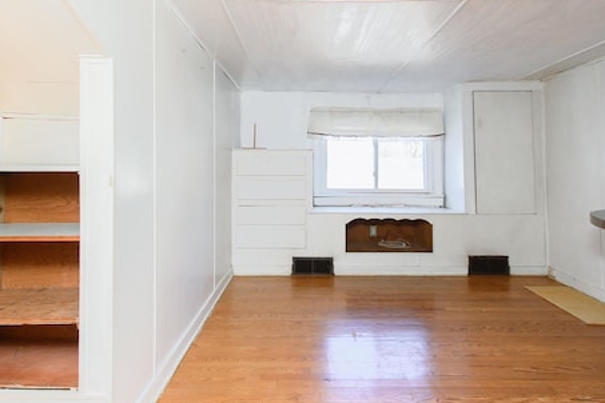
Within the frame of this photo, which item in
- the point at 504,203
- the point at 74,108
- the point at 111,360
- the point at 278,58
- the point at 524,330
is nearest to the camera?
the point at 111,360

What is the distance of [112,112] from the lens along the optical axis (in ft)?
4.41

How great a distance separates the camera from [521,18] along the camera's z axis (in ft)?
7.82

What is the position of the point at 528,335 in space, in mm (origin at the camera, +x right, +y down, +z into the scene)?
(1477, 886, 2499)

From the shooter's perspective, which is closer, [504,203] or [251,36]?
[251,36]

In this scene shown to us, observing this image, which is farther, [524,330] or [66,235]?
[524,330]

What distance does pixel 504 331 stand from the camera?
2.57 m

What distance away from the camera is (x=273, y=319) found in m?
2.77

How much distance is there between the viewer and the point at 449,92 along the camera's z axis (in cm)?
451

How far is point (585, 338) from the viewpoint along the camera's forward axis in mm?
2460

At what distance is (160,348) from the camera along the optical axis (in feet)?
5.98

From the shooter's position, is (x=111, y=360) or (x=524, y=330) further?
(x=524, y=330)

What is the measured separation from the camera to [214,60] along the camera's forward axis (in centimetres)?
306

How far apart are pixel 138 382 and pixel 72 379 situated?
0.25m

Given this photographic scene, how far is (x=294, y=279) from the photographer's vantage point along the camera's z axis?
3911mm

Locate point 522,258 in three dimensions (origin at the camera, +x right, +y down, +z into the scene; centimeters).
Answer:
(233, 61, 407)

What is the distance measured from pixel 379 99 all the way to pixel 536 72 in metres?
1.61

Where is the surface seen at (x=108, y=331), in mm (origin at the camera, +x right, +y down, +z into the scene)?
(-686, 463, 1312)

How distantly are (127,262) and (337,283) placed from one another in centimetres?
261

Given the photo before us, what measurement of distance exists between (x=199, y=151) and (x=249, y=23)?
2.87 feet

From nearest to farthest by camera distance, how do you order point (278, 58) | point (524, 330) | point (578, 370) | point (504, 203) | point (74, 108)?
point (74, 108) < point (578, 370) < point (524, 330) < point (278, 58) < point (504, 203)

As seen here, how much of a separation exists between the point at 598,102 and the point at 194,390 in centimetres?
371

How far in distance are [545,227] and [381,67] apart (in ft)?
7.98
